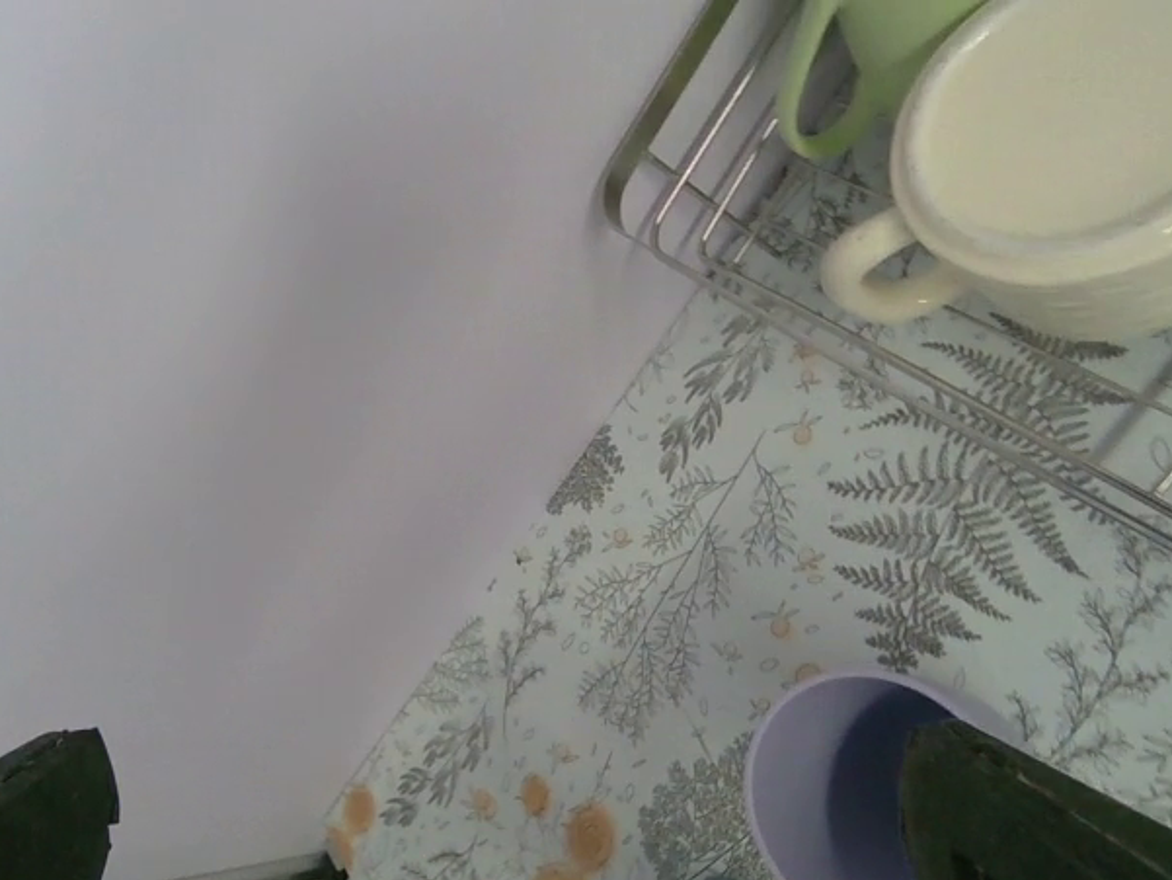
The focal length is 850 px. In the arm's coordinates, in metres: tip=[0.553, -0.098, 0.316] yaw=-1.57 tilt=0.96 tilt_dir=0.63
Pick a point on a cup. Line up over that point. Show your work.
Cup: at (829, 742)
Spot straight below the gripper: (1029, 728)
Error right in the image: about -0.047 m
Error up in the image: about -0.004 m
Image right, in the arm's axes = (cos(yaw), sin(yaw)) = (cos(-1.57), sin(-1.57)) = (0.001, -1.000)
Image up, in the arm's axes = (-sin(yaw), cos(yaw)) = (1.000, 0.001)
Move = error right * image right + error up * image up = -0.047 * (0.001, -1.000) + (-0.004) * (1.000, 0.001) = (-0.004, 0.047) m
Goal = tip + move = (0.553, -0.098) + (-0.004, 0.047) = (0.549, -0.051) m
Length of the move = sqrt((-0.004)^2 + 0.047^2) = 0.047 m
Lined up already (within 0.02 m)? 0.047 >= 0.02, so no
